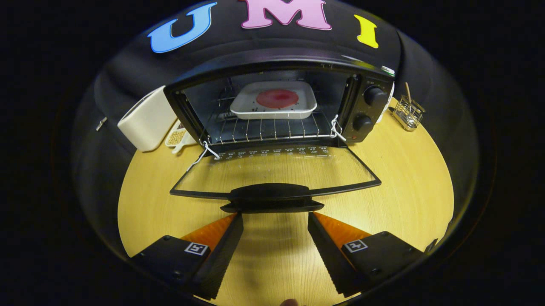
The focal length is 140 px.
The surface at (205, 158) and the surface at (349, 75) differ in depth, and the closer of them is the surface at (349, 75).
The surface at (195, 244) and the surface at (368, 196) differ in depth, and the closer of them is the surface at (195, 244).
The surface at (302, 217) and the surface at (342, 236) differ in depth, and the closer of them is the surface at (342, 236).
